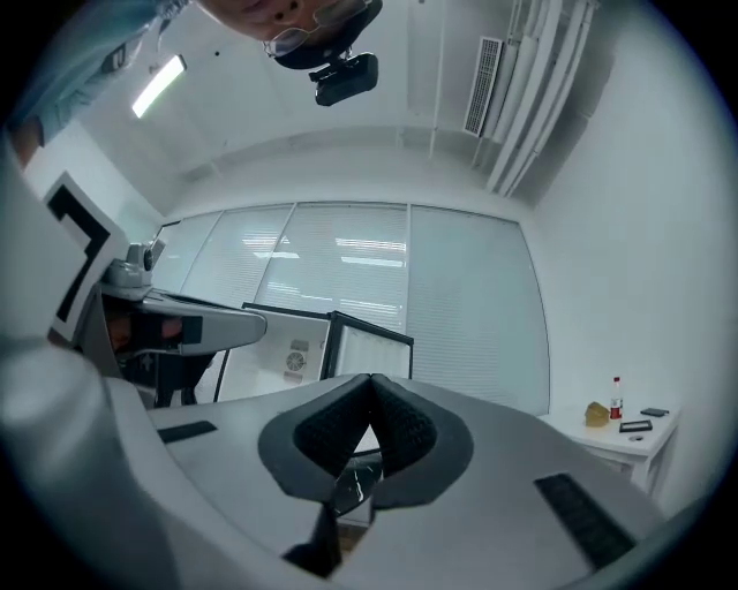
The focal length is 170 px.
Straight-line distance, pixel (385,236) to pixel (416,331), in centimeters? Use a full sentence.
Going straight from pixel (385,236) to pixel (416,331) covers 76cm.
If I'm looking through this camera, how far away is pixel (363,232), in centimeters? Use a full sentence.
The range from the camera to pixel (363,232) is 140cm.
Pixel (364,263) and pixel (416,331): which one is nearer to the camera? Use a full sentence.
Pixel (364,263) and pixel (416,331) differ in depth, and the closer of them is pixel (416,331).
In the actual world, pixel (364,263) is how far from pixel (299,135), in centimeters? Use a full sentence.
Measured point to point, pixel (364,263) and pixel (299,135) are 226cm apart.
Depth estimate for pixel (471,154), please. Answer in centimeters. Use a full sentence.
Pixel (471,154) has a depth from the camera of 175cm.
